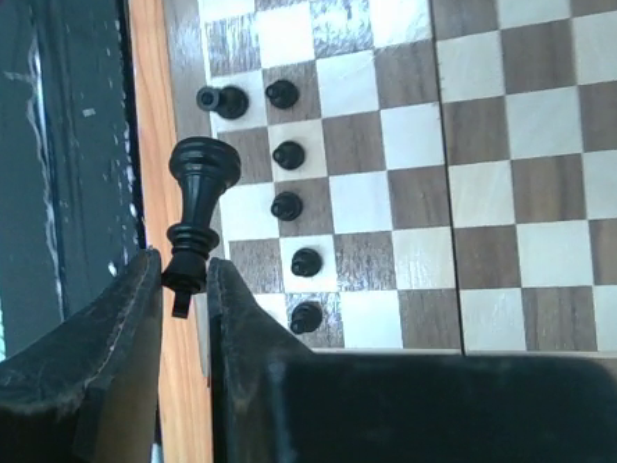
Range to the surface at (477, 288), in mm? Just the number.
311

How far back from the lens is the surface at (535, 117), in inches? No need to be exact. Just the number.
12

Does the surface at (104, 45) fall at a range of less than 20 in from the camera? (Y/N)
Y

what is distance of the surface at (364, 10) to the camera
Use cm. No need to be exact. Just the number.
30

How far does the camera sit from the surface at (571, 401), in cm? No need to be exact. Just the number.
4

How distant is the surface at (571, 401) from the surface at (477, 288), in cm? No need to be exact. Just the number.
28

